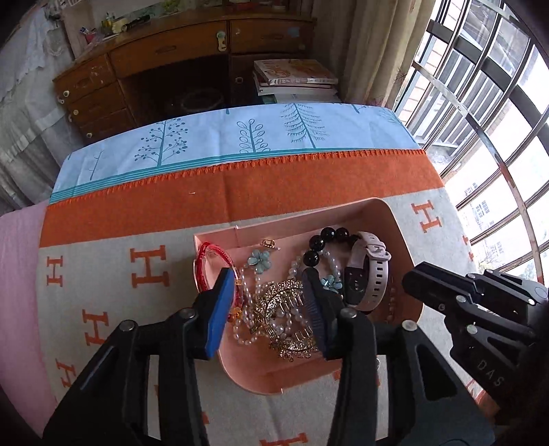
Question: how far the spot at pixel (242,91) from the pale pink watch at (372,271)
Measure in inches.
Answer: 37.3 inches

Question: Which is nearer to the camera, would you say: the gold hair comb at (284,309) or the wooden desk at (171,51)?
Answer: the gold hair comb

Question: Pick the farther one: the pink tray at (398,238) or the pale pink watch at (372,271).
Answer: the pink tray

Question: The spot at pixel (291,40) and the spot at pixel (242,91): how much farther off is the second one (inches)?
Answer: 7.5 inches

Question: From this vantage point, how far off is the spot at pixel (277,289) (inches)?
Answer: 6.9 inches

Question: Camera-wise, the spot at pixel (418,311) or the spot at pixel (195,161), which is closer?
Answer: the spot at pixel (418,311)

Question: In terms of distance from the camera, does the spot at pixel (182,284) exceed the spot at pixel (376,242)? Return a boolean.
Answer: true

